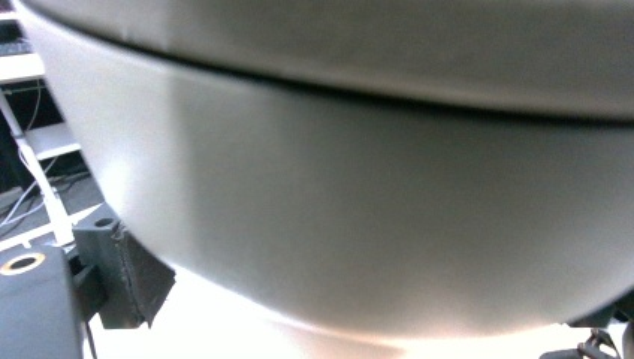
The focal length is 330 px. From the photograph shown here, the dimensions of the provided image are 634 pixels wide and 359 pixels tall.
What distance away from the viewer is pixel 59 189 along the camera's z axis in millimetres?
1706

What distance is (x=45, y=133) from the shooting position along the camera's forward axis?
5.211ft

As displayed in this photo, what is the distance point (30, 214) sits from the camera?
1.56 metres

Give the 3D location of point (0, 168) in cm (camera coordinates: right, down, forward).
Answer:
(-157.1, -5.7, 160.2)

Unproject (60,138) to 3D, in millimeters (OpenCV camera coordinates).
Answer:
(-1274, -206, 1596)

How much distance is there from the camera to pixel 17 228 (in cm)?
149.6

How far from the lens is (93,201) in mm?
1687

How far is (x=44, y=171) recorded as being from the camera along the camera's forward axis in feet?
5.51

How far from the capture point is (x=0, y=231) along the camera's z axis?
147.1 cm

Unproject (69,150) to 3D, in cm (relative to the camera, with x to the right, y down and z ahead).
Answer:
(-123.3, -14.7, 160.2)

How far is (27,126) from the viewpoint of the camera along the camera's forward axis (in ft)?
5.13

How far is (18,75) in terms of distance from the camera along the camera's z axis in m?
1.09
